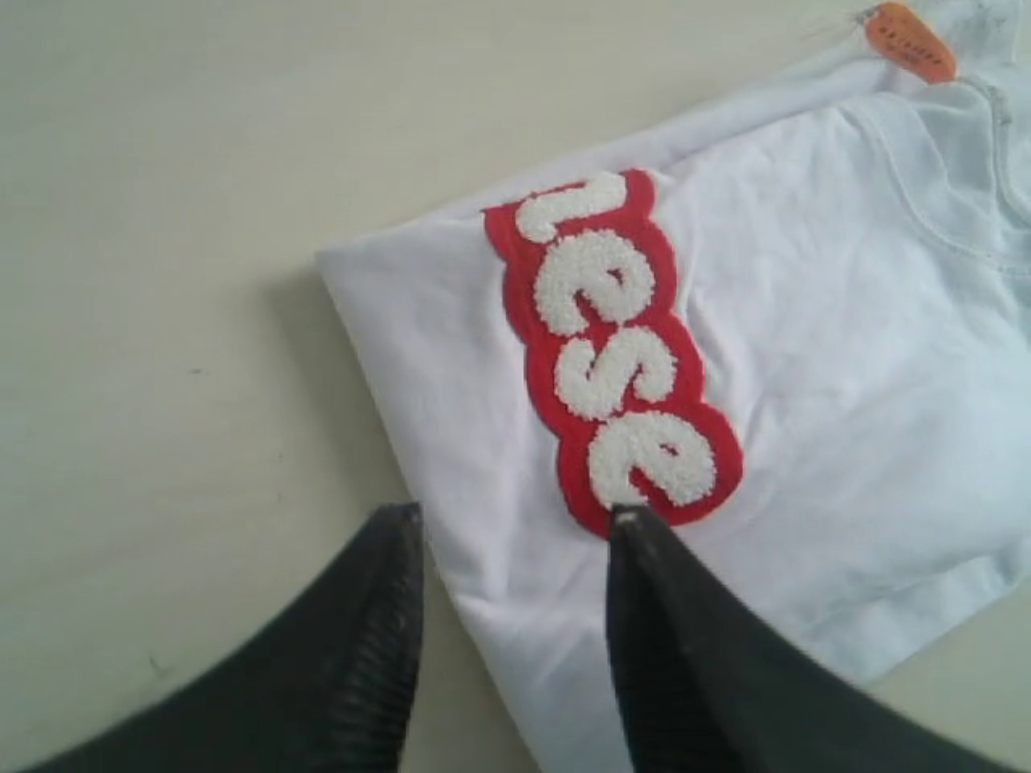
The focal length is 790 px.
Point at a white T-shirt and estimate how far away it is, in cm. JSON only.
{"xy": [761, 334], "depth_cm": 31.4}
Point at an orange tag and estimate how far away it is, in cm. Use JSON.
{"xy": [896, 31], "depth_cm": 33.6}
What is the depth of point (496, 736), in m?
0.286
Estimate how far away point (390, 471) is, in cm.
30.8
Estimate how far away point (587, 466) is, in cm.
29.4
